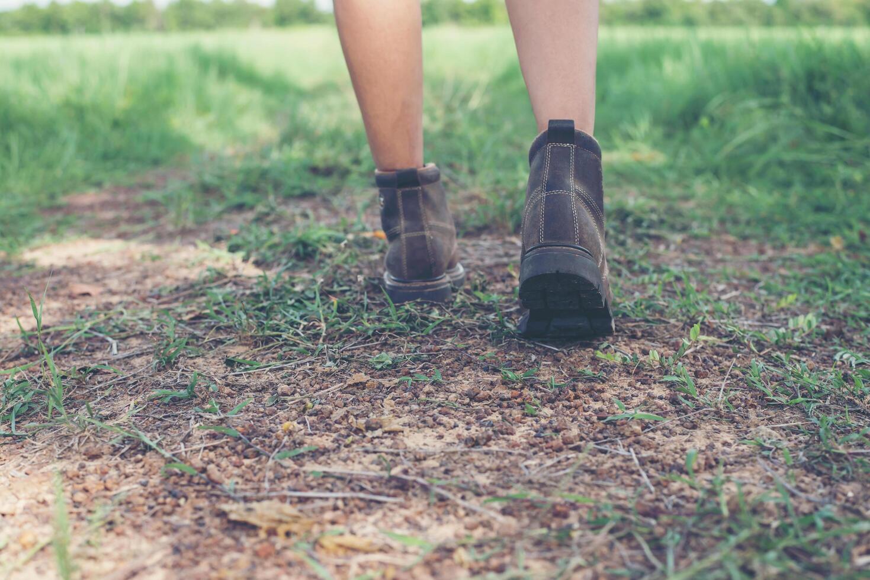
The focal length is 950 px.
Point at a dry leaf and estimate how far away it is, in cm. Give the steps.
Position in the image: (270, 517)
Endpoints: (217, 506), (313, 525)
Apparent size = sqrt((313 - 217)^2 + (525 - 506)^2) = 98 px
True size ≈ 7.1 cm
Distance from the camera = focal length * true size / apparent size = 950 * 7.1 / 98 = 68.8 cm
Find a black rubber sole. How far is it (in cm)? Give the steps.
Position in the image: (563, 296)
Endpoints: (528, 254), (597, 335)
Apparent size = sqrt((597 - 528)^2 + (335 - 254)^2) = 106 px
True size ≈ 9.8 cm
Distance from the camera = focal length * true size / apparent size = 950 * 9.8 / 106 = 87.8 cm
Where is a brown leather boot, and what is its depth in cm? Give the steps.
Position in the image: (565, 237)
Endpoints: (563, 121), (567, 337)
Apparent size = sqrt((567 - 563)^2 + (337 - 121)^2) = 216 px
True size ≈ 20.3 cm
Distance from the camera = focal length * true size / apparent size = 950 * 20.3 / 216 = 89.3 cm
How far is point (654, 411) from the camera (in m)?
0.824
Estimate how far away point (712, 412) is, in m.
0.824
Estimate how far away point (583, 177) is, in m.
0.908
